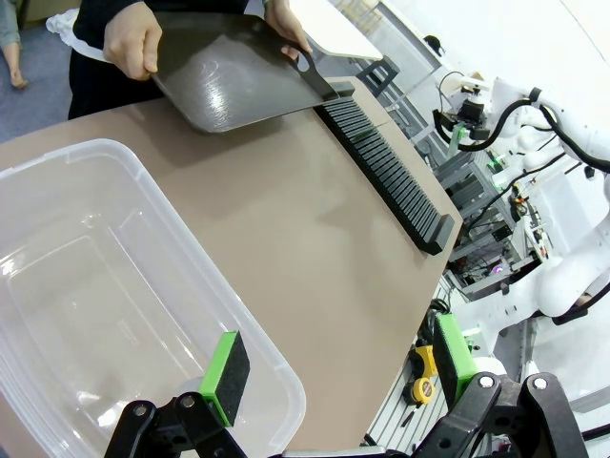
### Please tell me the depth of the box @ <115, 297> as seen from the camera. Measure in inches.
about 13.0 in

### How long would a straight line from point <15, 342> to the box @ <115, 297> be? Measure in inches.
about 4.9 in

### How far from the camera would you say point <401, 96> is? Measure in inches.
about 128.9 in

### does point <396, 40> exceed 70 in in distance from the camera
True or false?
true

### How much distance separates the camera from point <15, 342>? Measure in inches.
about 9.3 in

